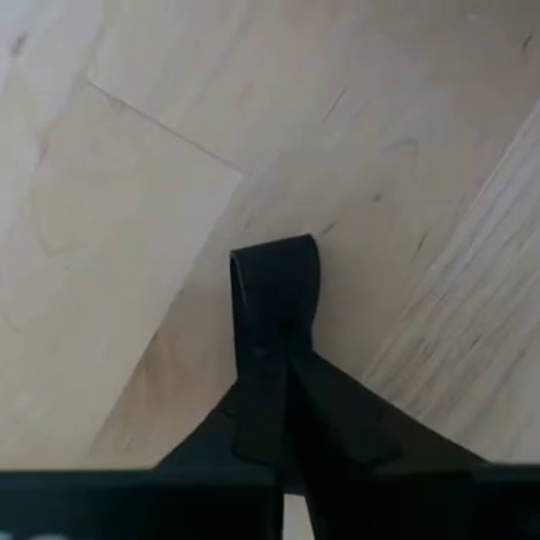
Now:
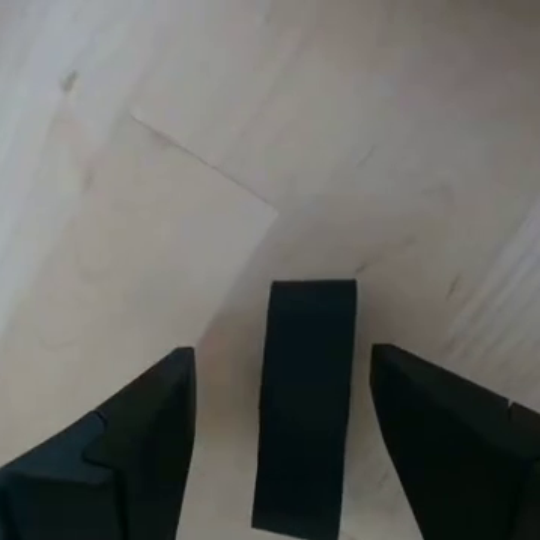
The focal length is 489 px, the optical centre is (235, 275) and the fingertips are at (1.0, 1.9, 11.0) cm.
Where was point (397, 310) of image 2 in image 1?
[365, 270]
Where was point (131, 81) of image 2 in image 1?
[85, 43]
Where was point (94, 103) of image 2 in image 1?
[46, 67]
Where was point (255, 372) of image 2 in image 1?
[224, 344]
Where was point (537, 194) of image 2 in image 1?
[504, 145]
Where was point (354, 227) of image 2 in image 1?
[319, 186]
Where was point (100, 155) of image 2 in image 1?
[56, 123]
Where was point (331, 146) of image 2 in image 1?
[293, 104]
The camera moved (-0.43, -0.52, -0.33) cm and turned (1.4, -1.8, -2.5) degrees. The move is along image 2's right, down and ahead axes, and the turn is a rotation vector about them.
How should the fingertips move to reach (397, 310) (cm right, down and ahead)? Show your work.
Match in image 1: (365, 270)
Lens distortion: small
With the camera's turn undone = (365, 270) rotated by (-1.4, 1.8, 2.5) degrees = (381, 288)
Shift in y = 288 - 310 = -22 px
Pixels from centre = 288 - 275 = 13 px
Depth = (focal length · move down - pixels from centre · move ahead) / shift = (489 · (-0.52) - 13 · (-0.33)) / (-22) = (-254.28 - (-4.29)) / (-22) = -249.99 / (-22) = 11.4 cm
Right of the camera = (x - centre x) · depth / focal length = (397 - 235) · 11.4 / 489 = 3.8 cm
Down from the camera = (y - centre y) · depth / focal length = (310 - 275) · 11.4 / 489 = 0.8 cm
Offset = (right, down, depth) - fingertips = (3.8, 0.8, 11.4) - (1.0, 1.9, 11.0) = (2.8, -1.1, 0.4) cm
Would closing now pinch that exact spot? maybe
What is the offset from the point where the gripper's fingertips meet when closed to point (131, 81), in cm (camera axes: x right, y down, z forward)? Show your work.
Match in image 1: (85, 43)
Lens distortion: small
With the camera's turn undone = (85, 43) rotated by (-1.4, 1.8, 2.5) degrees = (113, 54)
Shift in y = 54 - 81 = -27 px
Pixels from centre = 54 - 275 = -221 px
Depth = (focal length · move down - pixels from centre · move ahead) / shift = (489 · (-0.52) - (-221) · (-0.33)) / (-27) = (-254.28 - 72.93) / (-27) = -327.21 / (-27) = 12.1 cm
Right of the camera = (x - centre x) · depth / focal length = (131 - 235) · 12.1 / 489 = -2.6 cm
Down from the camera = (y - centre y) · depth / focal length = (81 - 275) · 12.1 / 489 = -4.8 cm
Offset = (right, down, depth) - fingertips = (-2.6, -4.8, 12.1) - (1.0, 1.9, 11.0) = (-3.6, -6.7, 1.1) cm
Would closing now pinch that exact spot? no
